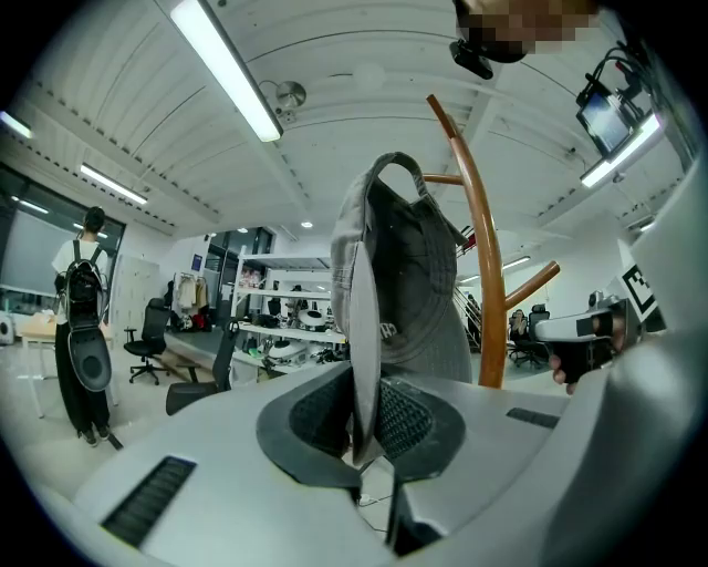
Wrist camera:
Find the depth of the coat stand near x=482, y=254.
19 centimeters.

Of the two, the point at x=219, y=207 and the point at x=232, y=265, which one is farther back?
The point at x=232, y=265.

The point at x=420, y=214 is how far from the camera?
16 centimeters.

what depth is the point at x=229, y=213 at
261 centimeters.

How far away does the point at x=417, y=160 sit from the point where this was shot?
154 centimeters.

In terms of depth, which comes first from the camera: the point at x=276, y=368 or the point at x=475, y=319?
The point at x=276, y=368.

